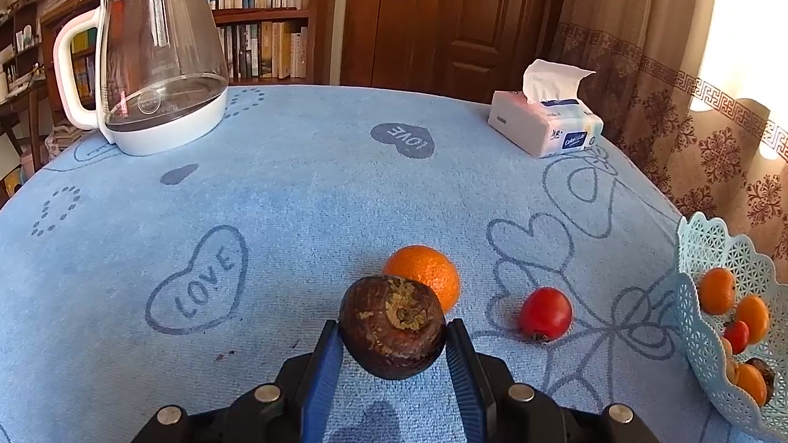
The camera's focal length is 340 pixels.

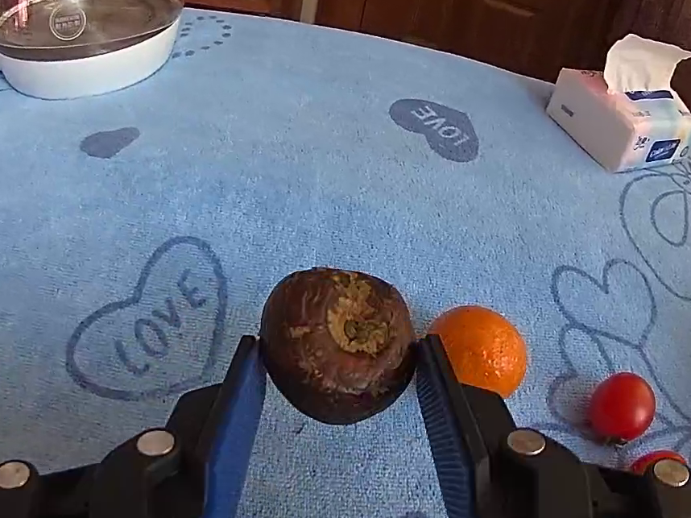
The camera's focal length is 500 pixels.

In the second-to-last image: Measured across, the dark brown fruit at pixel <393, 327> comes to 1.5 in.
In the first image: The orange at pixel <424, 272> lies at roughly 6.2 in from the camera.
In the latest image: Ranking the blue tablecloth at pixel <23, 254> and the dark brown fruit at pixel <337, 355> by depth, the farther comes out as the blue tablecloth.
